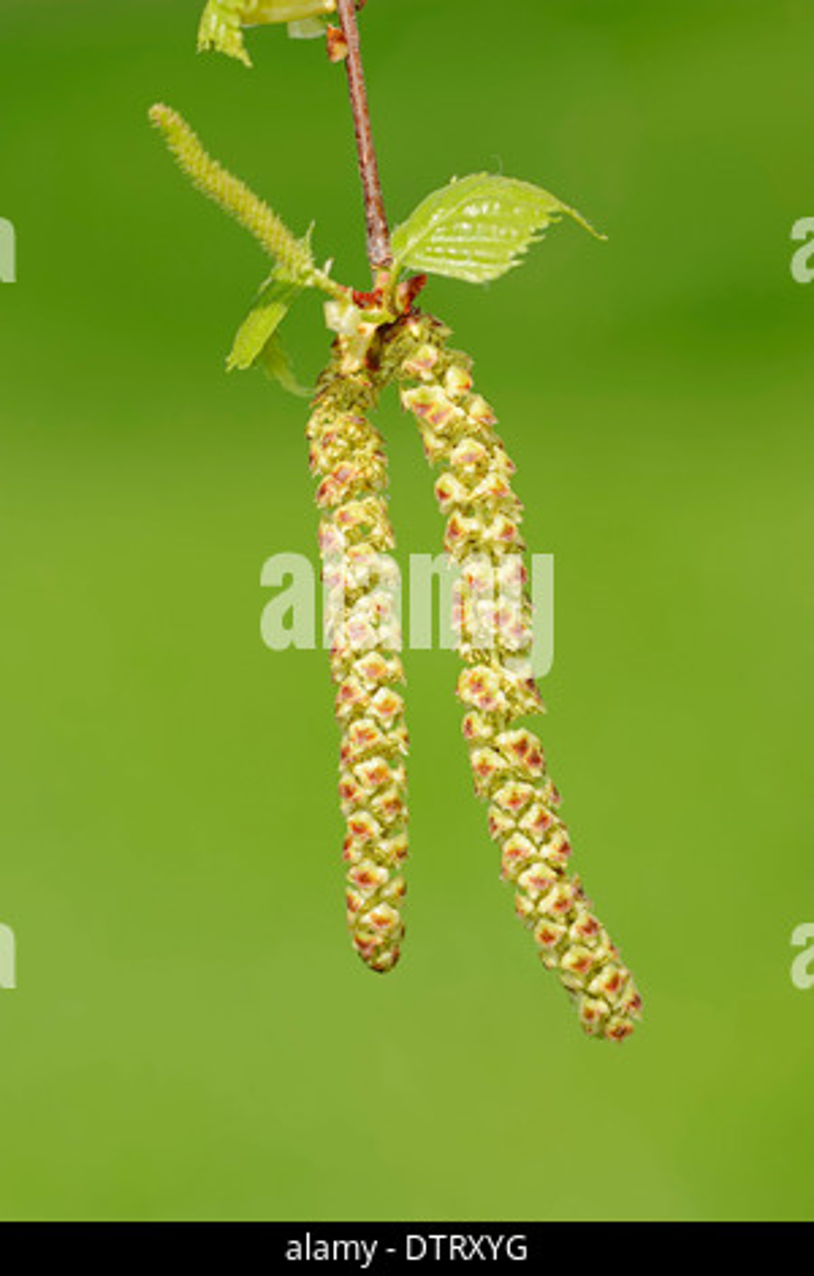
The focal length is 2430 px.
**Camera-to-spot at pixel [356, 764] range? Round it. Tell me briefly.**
20cm from the camera.

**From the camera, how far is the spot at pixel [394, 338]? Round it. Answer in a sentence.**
The depth is 20cm.

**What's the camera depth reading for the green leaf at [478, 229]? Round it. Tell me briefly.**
Roughly 20cm.

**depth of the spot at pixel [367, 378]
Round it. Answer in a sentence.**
Its depth is about 20cm.

